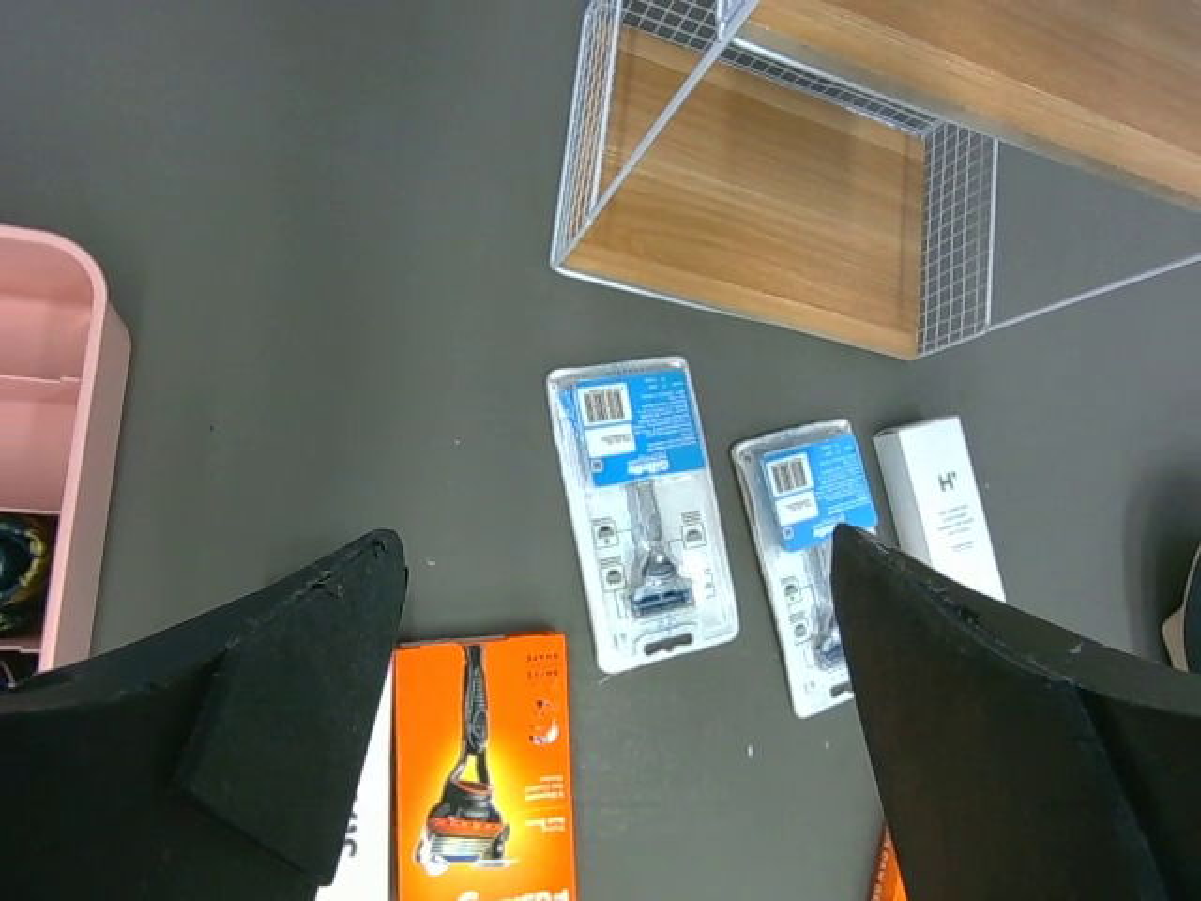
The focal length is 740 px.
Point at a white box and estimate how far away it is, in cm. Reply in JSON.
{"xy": [931, 488], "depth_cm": 53.3}
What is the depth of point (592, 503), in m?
0.480
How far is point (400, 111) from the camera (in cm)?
47.1
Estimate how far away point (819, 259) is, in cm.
55.3
